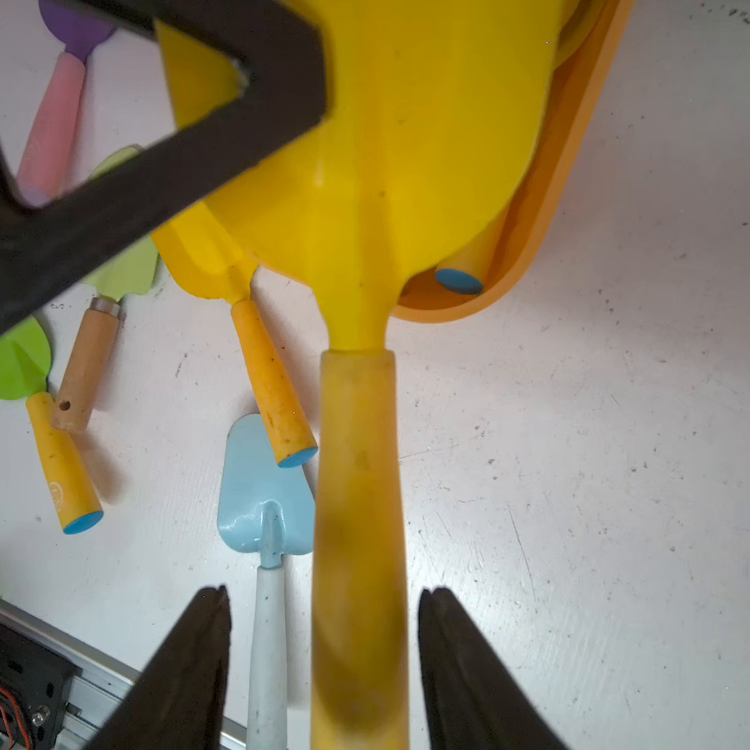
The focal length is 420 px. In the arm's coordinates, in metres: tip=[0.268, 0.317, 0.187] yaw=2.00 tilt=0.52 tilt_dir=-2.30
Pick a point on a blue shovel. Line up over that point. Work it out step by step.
Blue shovel: pixel (265, 480)
Spot straight below the gripper: (334, 614)
Offset right in the picture ≈ -0.084 m
Offset up in the picture ≈ -0.013 m (measured in the arm's xy plane; from this camera angle, the point appears above the landing spot)
Picture right, in the arm's axes = (cos(yaw), sin(yaw)) = (cos(2.00), sin(2.00)) = (-0.416, 0.909)
Picture up, in the arm's axes = (-sin(yaw), cos(yaw)) = (-0.909, -0.416)
Move = offset right × picture right + offset up × picture up = -0.084 × (-0.416, 0.909) + (-0.013) × (-0.909, -0.416) = (0.047, -0.071) m
Target = tip + move = (0.268, 0.317) + (0.047, -0.071) = (0.315, 0.246) m
Length of the move = √(0.047² + (-0.071)²) = 0.085 m
Lined up already (within 0.02 m)? 0.085 ≥ 0.02, so no
